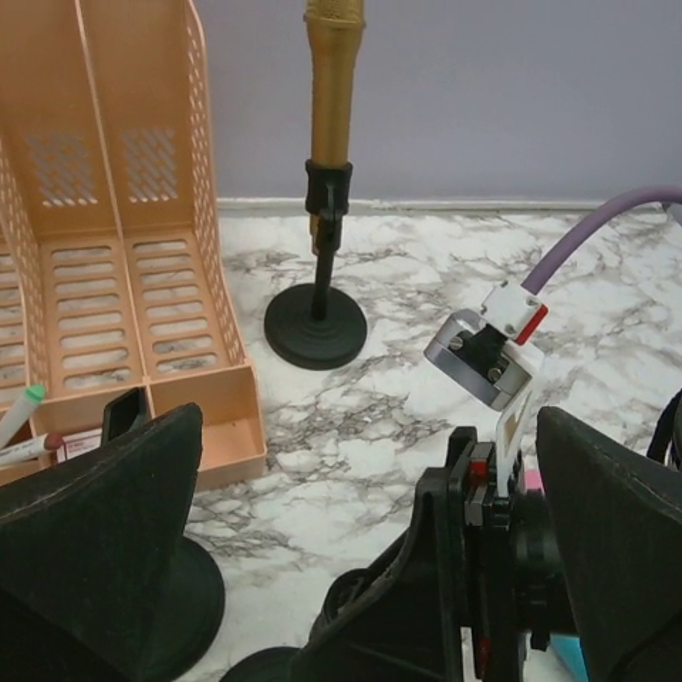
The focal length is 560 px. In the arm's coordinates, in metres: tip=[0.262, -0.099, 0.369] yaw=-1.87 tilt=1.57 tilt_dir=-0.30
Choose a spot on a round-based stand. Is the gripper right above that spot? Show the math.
Round-based stand: at (306, 341)
Going straight down, the gripper lands at: (267, 666)
Error right in the picture ≈ -0.004 m
Error up in the picture ≈ 0.298 m
Picture right, in the arm's axes = (cos(yaw), sin(yaw)) = (cos(-1.87), sin(-1.87)) = (-0.295, -0.956)
Picture up, in the arm's axes = (-sin(yaw), cos(yaw)) = (0.956, -0.295)
Move = error right × picture right + error up × picture up = -0.004 × (-0.295, -0.956) + 0.298 × (0.956, -0.295) = (0.286, -0.084) m
New position = tip + move = (0.262, -0.099) + (0.286, -0.084) = (0.548, -0.183) m
Distance to move = √(0.286² + (-0.084)²) = 0.298 m
Lined up (within 0.02 m)? 0.298 ≥ 0.02, so no
